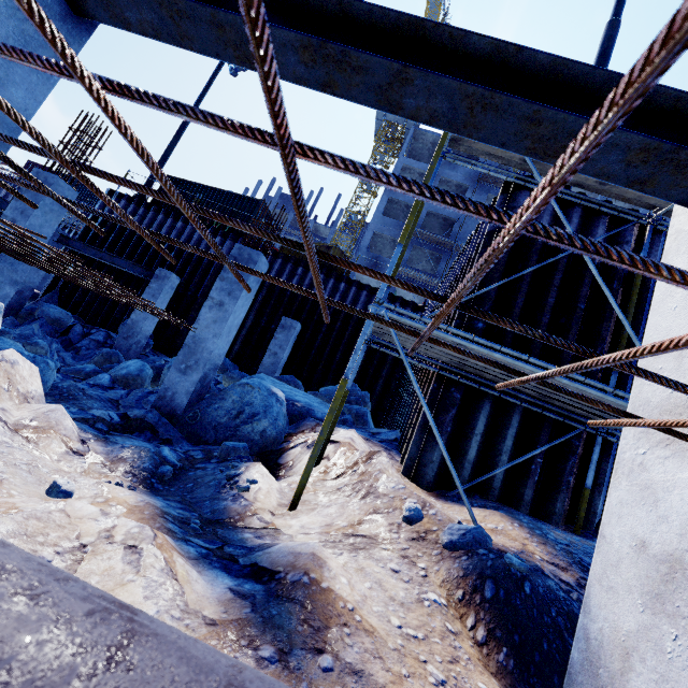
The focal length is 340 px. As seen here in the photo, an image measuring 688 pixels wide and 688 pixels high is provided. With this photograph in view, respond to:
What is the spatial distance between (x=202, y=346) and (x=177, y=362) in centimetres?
55

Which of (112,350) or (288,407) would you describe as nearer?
(288,407)

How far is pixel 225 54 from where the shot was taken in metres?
2.33

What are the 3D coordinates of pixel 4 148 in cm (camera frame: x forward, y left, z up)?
(243, 240, 138)

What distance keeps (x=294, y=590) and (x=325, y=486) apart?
8.70ft

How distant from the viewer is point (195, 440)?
6.25 metres

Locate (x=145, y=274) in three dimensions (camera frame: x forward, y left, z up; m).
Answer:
(12.76, 7.36, 2.57)

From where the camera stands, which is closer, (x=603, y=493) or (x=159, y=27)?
(x=159, y=27)

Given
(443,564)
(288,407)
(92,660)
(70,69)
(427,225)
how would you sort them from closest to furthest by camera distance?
(92,660) < (70,69) < (443,564) < (288,407) < (427,225)

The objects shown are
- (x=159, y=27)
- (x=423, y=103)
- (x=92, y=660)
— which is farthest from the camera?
(x=159, y=27)

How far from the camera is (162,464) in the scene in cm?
459

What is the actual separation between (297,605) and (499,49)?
135 inches

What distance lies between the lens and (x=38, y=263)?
6.15 metres

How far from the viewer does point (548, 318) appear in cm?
604

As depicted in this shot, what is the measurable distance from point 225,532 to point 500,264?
5950 millimetres

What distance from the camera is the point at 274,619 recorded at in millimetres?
1841

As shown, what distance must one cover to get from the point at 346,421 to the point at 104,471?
211 inches

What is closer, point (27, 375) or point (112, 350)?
point (27, 375)

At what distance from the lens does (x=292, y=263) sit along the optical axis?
595 inches

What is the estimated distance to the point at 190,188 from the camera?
58.7 feet

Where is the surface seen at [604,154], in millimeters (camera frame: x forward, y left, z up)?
(1965, -1489, 1084)

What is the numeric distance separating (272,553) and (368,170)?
2.66 m

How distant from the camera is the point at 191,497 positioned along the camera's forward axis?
13.2 ft
